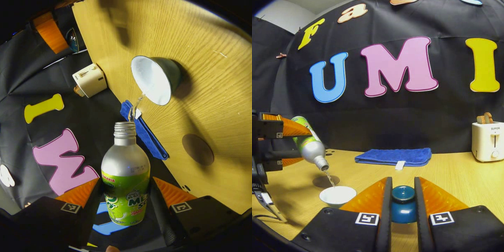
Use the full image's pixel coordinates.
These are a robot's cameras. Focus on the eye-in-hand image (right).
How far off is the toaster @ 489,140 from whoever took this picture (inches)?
13.1
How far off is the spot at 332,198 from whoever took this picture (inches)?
8.8
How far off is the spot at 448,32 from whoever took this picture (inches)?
16.9
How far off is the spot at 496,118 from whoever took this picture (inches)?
16.7
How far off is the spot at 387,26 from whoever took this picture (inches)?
22.8
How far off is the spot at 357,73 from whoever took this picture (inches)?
27.9
